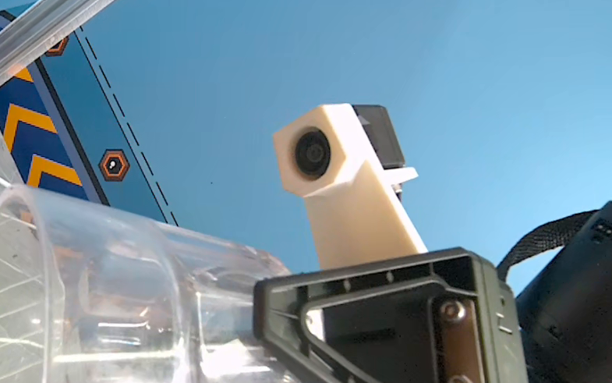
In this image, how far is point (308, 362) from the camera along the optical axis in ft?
0.477

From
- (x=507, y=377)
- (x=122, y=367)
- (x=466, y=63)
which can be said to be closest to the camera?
(x=122, y=367)

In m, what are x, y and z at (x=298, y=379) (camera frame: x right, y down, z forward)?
(-0.003, 0.048, 0.148)

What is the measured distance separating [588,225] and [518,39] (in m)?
0.471

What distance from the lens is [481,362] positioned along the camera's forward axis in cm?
17.7

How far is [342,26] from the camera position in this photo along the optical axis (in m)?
0.698

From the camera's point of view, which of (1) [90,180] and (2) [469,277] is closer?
(2) [469,277]

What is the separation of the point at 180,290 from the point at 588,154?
2.131 feet

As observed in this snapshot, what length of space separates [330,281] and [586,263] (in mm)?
138

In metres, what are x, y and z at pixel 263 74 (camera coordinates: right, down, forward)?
(-0.061, -0.140, 0.700)

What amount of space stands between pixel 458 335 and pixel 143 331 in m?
0.104

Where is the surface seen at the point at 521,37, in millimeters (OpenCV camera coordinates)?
(216, -156, 696)

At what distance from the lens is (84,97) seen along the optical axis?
702 mm

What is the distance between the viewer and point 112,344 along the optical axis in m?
0.106

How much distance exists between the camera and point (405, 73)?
0.697 meters

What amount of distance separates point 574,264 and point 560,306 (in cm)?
1.7

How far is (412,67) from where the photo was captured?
2.288 ft

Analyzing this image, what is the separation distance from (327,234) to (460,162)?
0.473 metres

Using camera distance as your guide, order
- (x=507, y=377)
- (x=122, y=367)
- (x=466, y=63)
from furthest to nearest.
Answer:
(x=466, y=63) → (x=507, y=377) → (x=122, y=367)

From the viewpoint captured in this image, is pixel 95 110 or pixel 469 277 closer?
pixel 469 277

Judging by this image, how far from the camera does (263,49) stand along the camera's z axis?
70.0cm

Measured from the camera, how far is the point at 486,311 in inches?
7.33

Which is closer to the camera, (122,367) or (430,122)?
(122,367)
